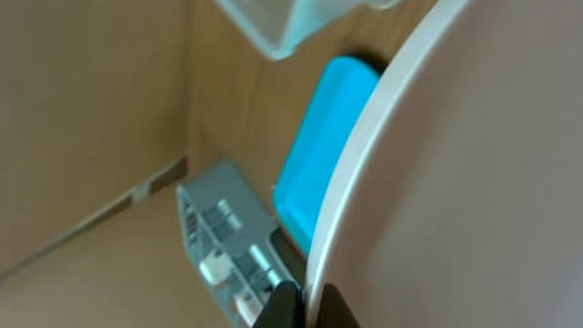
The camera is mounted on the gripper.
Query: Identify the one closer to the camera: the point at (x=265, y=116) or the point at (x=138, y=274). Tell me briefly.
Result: The point at (x=265, y=116), by the look of it.
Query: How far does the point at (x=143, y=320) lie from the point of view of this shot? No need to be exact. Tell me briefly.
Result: Depth: 1195 millimeters.
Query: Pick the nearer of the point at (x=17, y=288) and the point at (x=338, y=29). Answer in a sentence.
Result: The point at (x=338, y=29) is nearer the lens.
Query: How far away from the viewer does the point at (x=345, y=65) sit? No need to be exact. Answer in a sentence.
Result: Its depth is about 400 millimeters.
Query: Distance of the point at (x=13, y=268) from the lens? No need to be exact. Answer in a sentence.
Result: It's 1131 millimeters away.
